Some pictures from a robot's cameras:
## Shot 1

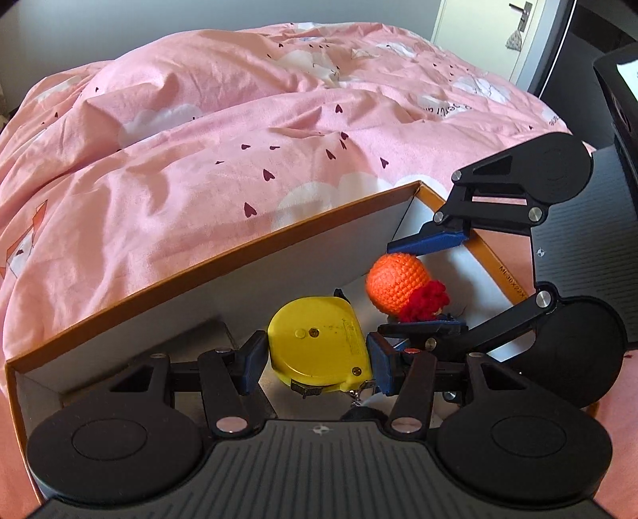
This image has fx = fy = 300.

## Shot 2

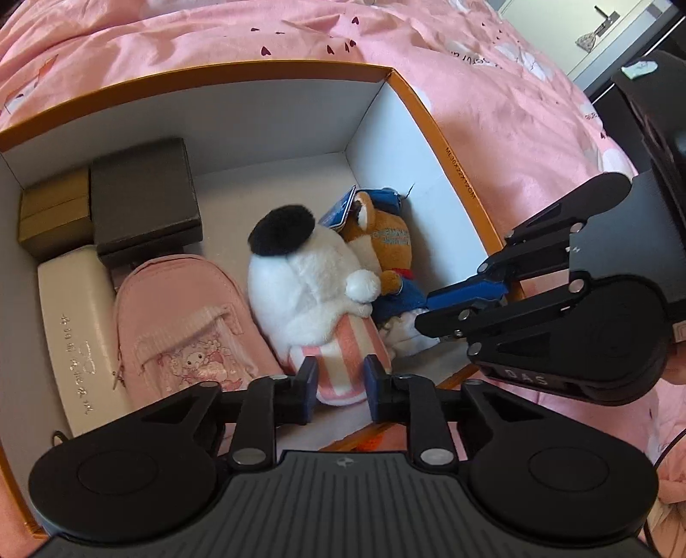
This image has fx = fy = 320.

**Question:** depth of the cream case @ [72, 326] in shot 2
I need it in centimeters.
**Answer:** 15.1 cm

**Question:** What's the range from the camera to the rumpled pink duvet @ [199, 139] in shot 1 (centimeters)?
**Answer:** 35.7 cm

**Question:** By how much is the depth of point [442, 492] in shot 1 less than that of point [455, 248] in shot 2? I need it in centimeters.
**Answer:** 18.1 cm

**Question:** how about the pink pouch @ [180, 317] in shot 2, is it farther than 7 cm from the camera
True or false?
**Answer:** True

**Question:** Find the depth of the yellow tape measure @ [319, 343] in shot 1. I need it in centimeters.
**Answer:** 14.0 cm

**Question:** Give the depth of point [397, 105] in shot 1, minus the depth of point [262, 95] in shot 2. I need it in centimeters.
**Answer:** 22.3 cm

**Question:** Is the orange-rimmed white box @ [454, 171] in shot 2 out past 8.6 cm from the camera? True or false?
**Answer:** True

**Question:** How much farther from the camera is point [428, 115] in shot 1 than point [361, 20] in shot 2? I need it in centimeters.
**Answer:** 14.8 cm

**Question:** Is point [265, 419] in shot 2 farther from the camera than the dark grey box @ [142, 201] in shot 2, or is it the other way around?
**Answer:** The dark grey box @ [142, 201] in shot 2

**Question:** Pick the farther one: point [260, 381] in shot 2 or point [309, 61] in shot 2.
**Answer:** Point [309, 61] in shot 2

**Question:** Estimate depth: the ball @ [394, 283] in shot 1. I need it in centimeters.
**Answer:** 16.9 cm

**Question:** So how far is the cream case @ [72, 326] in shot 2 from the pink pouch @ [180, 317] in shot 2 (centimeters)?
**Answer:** 8.8 cm

